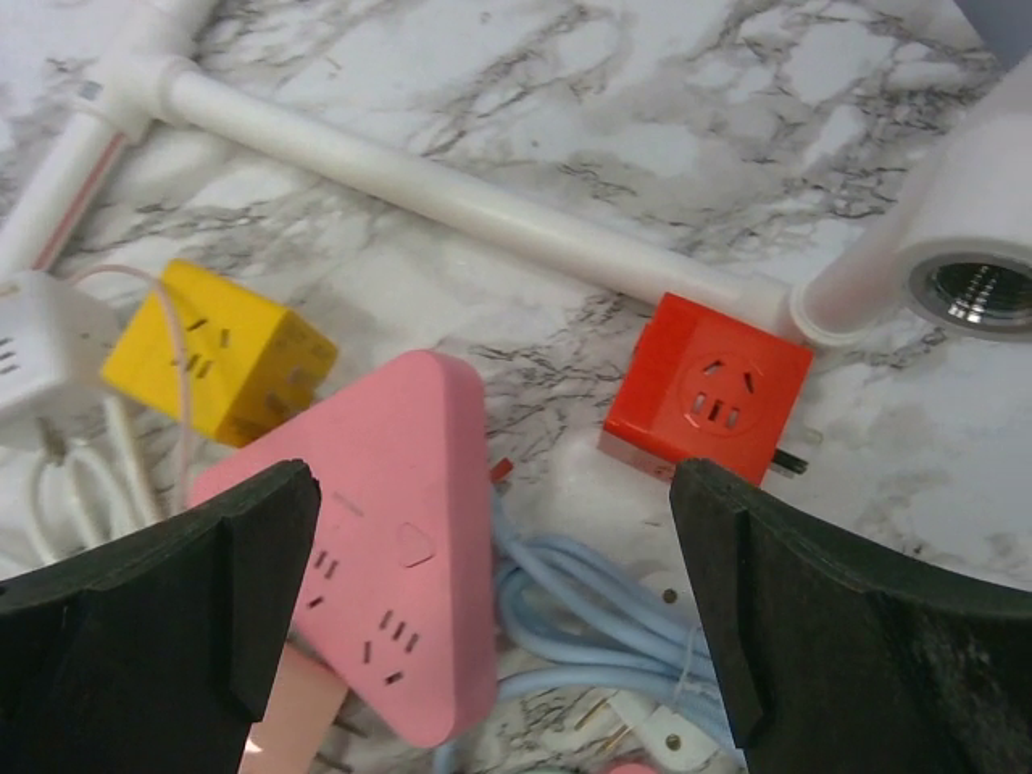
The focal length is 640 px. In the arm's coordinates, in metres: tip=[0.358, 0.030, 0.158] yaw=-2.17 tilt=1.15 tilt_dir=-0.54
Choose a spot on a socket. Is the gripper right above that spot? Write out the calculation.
Socket: pixel (395, 600)
Where the gripper would land: (543, 519)
Error right in the image ~ -0.047 m
Error up in the image ~ -0.032 m
Image right, in the arm's axes = (cos(yaw), sin(yaw)) = (cos(-2.17), sin(-2.17)) = (-0.564, -0.826)
Image up, in the arm's axes = (-sin(yaw), cos(yaw)) = (0.826, -0.564)
Move = error right * image right + error up * image up = -0.047 * (-0.564, -0.826) + (-0.032) * (0.826, -0.564) = (0.000, 0.057) m
Goal = tip + move = (0.358, 0.030) + (0.000, 0.057) = (0.358, 0.087) m
Length of the move = sqrt(0.000**2 + 0.057**2) = 0.057 m
Lined up (within 0.02 m)? 0.057 >= 0.02, so no
